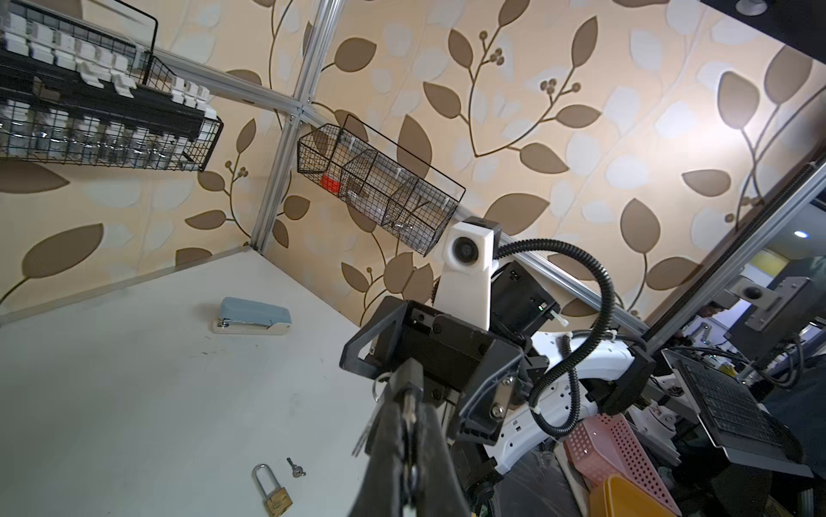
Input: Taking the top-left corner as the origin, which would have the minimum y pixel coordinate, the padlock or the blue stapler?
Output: The blue stapler.
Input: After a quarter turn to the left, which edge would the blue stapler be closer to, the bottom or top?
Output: Bottom.
